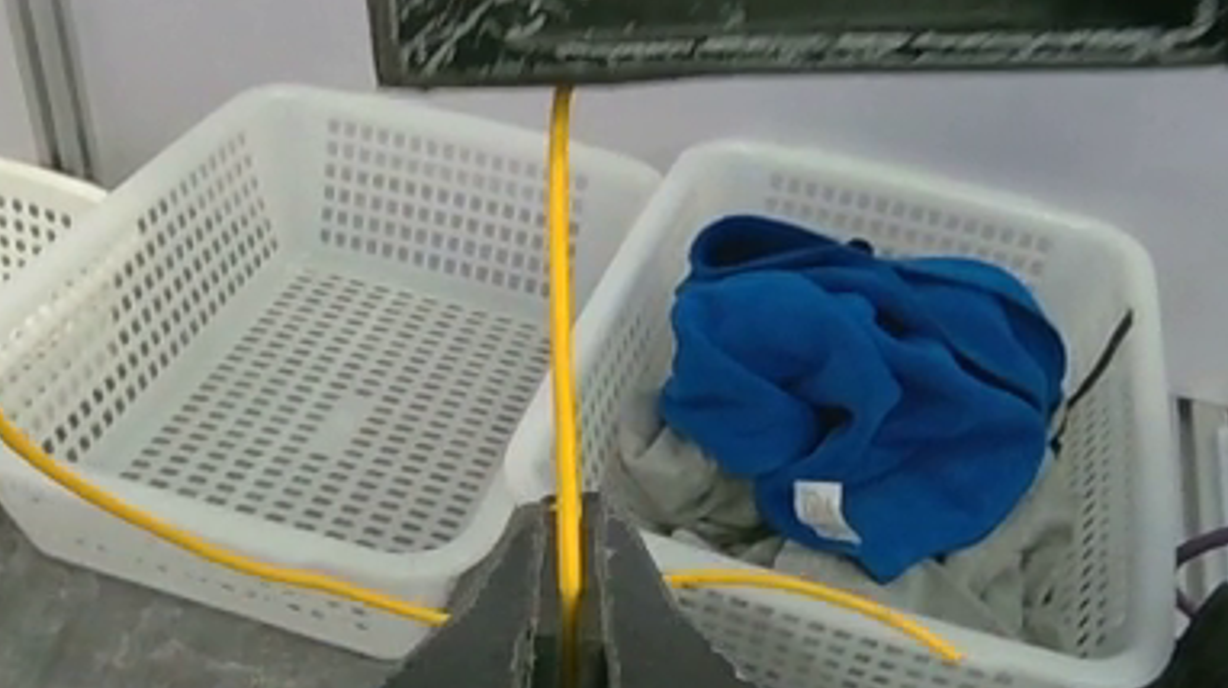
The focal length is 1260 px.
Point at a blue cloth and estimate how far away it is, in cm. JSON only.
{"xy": [901, 384], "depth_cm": 53.7}
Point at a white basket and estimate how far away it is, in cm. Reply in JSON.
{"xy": [814, 651], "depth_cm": 50.7}
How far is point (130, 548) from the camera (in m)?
0.548
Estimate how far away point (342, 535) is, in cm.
60.8
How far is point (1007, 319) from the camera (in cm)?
58.1
